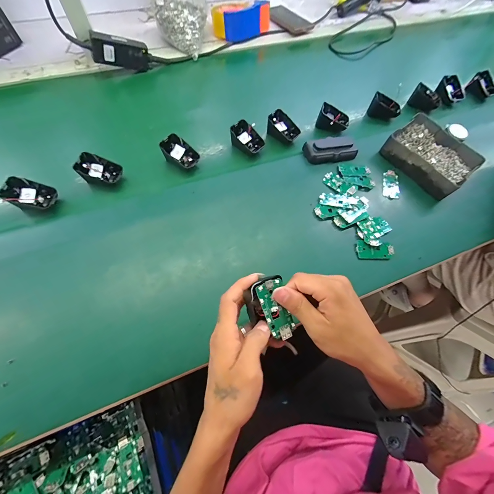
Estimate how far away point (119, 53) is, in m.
0.54
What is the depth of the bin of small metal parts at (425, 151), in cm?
50.1
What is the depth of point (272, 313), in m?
0.27
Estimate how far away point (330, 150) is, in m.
0.49
